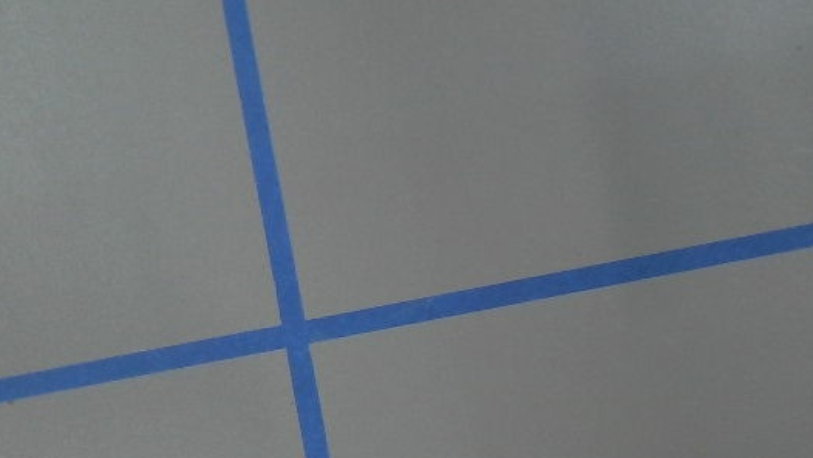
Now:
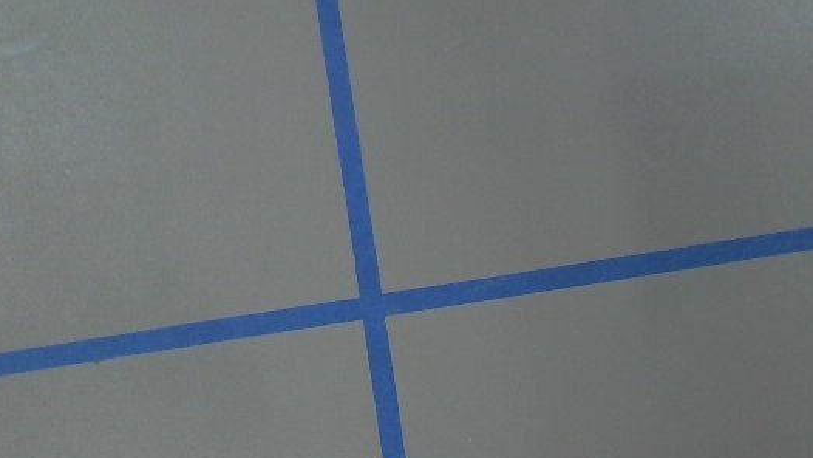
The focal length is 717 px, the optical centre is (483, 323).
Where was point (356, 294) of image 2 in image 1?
[278, 322]
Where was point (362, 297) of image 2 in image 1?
[284, 325]
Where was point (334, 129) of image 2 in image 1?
[249, 149]
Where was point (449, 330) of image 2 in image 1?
[375, 355]
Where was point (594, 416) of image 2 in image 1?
[527, 439]
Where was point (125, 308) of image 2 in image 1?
[39, 344]
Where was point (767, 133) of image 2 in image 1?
[698, 140]
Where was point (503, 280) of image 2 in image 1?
[429, 302]
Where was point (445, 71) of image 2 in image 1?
[363, 85]
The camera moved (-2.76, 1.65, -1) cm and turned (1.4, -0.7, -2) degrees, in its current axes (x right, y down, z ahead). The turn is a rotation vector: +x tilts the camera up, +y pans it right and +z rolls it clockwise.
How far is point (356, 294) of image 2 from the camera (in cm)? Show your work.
Match in image 1: (278, 322)
Lens distortion: small
Without the rotation = (278, 322) rotated by (-1.4, 0.7, 2) degrees = (287, 333)
Shift in x = 287 - 356 = -69 px
Pixels from centre = 287 - 483 = -196 px
Depth = (focal length * move right - pixels from centre * move ahead) / shift = (717 * (-2.76) - (-196) * (-1)) / (-69) = (-1978.92 - 196) / (-69) = -2174.92 / (-69) = 31.5 cm
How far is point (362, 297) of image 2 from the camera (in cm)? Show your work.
Match in image 1: (284, 325)
Lens distortion: small
Without the rotation = (284, 325) rotated by (-1.4, 0.7, 2) degrees = (293, 336)
Shift in x = 293 - 362 = -69 px
Pixels from centre = 293 - 483 = -190 px
Depth = (focal length * move right - pixels from centre * move ahead) / shift = (717 * (-2.76) - (-190) * (-1)) / (-69) = (-1978.92 - 190) / (-69) = -2168.92 / (-69) = 31.4 cm
